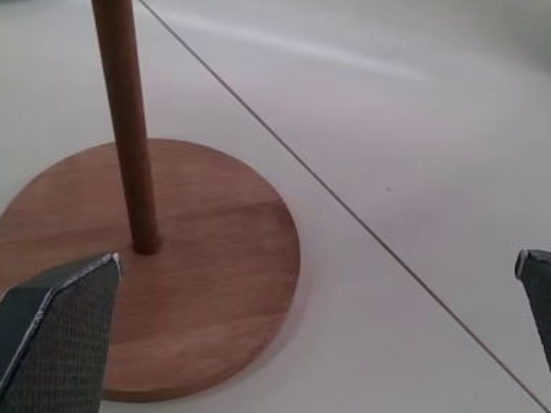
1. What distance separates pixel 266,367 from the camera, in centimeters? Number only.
22.8
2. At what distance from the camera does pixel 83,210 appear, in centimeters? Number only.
26.0
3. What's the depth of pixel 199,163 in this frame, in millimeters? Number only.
288
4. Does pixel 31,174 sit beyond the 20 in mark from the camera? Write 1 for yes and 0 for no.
0
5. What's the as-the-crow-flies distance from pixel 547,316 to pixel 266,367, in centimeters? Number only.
14.8
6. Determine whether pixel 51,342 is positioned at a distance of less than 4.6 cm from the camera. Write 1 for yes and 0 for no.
0
